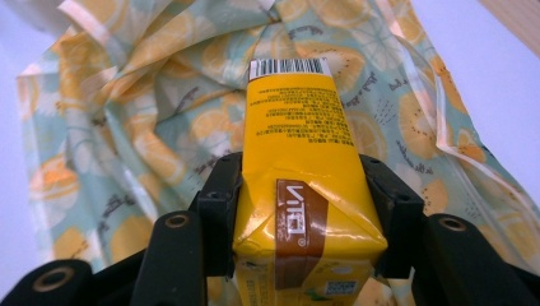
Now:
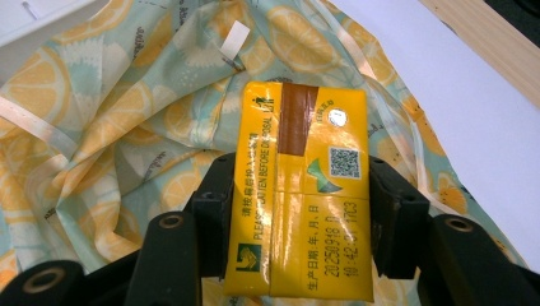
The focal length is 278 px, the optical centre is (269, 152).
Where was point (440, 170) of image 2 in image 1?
[461, 126]
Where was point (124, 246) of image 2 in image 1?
[159, 146]
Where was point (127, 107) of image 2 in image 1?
[173, 32]
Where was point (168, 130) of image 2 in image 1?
[204, 66]
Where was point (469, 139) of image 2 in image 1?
[494, 113]
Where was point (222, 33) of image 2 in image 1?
out of view
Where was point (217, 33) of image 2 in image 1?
out of view
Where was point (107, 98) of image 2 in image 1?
[156, 21]
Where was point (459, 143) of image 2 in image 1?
[483, 115]
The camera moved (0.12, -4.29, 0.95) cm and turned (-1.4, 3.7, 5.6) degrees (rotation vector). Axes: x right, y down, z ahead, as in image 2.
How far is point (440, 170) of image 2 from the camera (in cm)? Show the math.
Match in image 1: (461, 126)
Lens distortion: small
With the camera's turn undone = (461, 126) rotated by (1.4, -3.7, -5.6) degrees = (433, 103)
Parallax in y = 103 - 170 = -67 px
Pixels from centre = 103 - 152 = -49 px
Depth = (focal length * move down - pixels from centre * move ahead) / parallax = (278 * (-4.29) - (-49) * 0.95) / (-67) = (-1192.62 - (-46.55)) / (-67) = -1146.07 / (-67) = 17.1 cm
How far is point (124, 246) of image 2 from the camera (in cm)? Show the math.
Match in image 1: (159, 146)
Lens distortion: small
With the camera's turn undone = (159, 146) rotated by (1.4, -3.7, -5.6) degrees = (137, 151)
Parallax in y = 151 - 246 = -95 px
Pixels from centre = 151 - 152 = -1 px
Depth = (focal length * move down - pixels from centre * move ahead) / parallax = (278 * (-4.29) - (-1) * 0.95) / (-95) = (-1192.62 - (-0.95)) / (-95) = -1191.67 / (-95) = 12.5 cm
